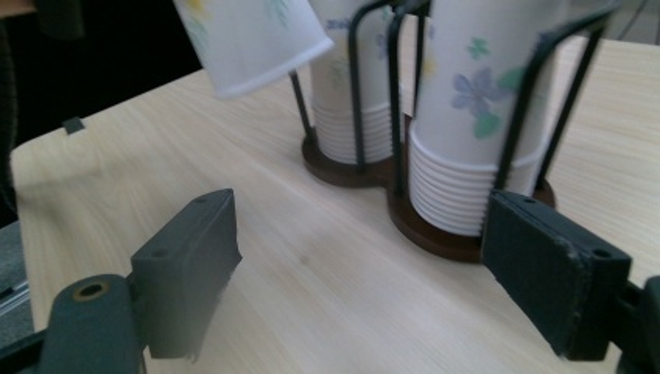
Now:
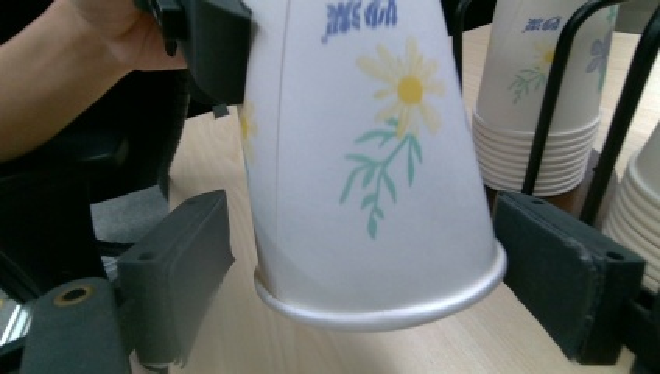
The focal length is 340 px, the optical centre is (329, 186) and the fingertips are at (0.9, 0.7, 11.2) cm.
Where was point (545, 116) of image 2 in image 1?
[355, 98]
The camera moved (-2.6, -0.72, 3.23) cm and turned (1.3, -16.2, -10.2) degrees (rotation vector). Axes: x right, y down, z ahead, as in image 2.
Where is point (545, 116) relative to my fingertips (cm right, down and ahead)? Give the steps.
In image 1: (355, 98)
Lens distortion: small
Without the rotation = (355, 98) rotated by (-1.3, 16.2, 10.2) degrees = (472, 116)
Disparity in x = 472 − 545 = -73 px
Pixels from centre = 472 − 329 = 143 px
Depth = (focal length × move right − pixels from centre × move ahead) / disparity = (340 × (-2.6) − 143 × 3.23) / (-73) = (-884 − 461.89) / (-73) = -1345.89 / (-73) = 18.4 cm
Right of the camera ≈ 11.8 cm
Down from the camera ≈ -3.9 cm
From the fingertips = (right, down, depth) − fingertips = (11.8, -3.9, 18.4) − (0.9, 0.7, 11.2) = (10.9, -4.6, 7.2) cm
If I closed now, would that point be between the fingertips? no
